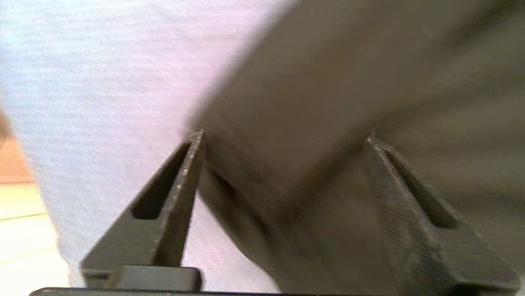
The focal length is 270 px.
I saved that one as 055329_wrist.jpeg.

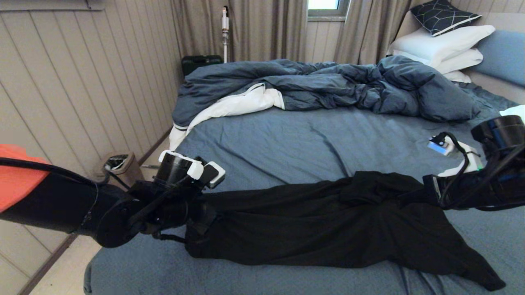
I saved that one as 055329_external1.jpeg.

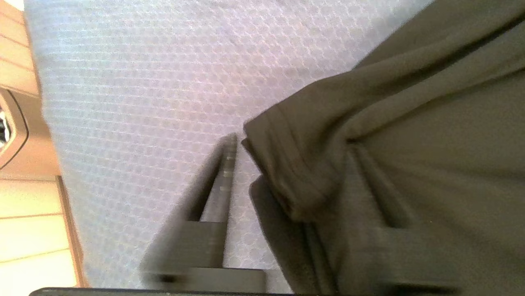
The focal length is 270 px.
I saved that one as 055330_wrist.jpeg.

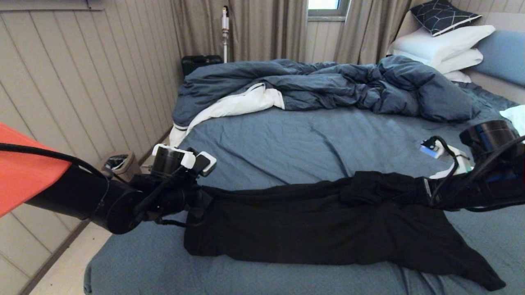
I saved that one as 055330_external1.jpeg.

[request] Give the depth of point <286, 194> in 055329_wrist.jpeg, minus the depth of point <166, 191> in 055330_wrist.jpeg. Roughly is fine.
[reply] -71 mm
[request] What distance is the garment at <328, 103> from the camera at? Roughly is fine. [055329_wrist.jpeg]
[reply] 113 mm
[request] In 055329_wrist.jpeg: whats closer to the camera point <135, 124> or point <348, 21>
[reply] point <348, 21>
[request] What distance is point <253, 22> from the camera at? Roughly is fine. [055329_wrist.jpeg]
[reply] 184 mm
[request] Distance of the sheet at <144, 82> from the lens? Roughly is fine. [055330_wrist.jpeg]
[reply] 209 mm
